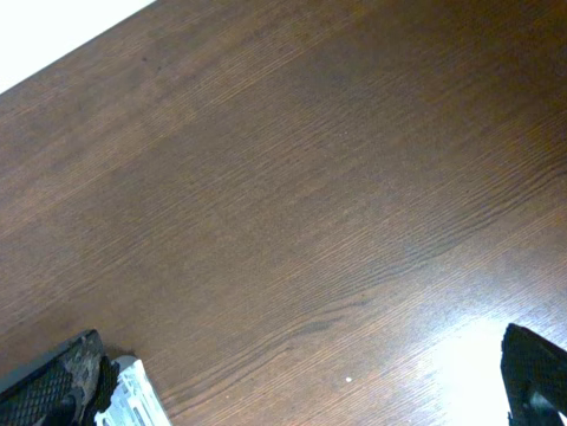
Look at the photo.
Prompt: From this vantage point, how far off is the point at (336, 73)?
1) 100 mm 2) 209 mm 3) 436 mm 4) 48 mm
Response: 3

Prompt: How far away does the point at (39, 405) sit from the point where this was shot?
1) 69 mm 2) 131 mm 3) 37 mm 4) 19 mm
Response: 1

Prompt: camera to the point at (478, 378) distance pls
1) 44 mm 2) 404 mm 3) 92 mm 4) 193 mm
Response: 2

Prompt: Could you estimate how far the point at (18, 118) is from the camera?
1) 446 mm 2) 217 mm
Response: 1

